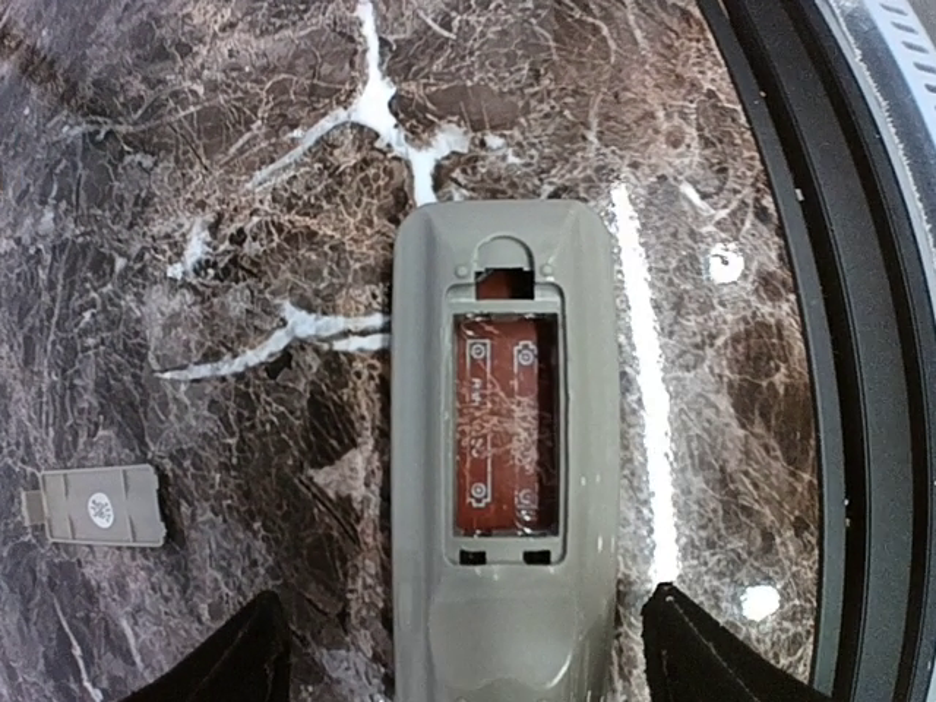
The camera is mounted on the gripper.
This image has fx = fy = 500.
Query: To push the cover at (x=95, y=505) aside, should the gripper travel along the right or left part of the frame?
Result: left
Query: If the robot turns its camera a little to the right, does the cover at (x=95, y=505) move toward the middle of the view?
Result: no
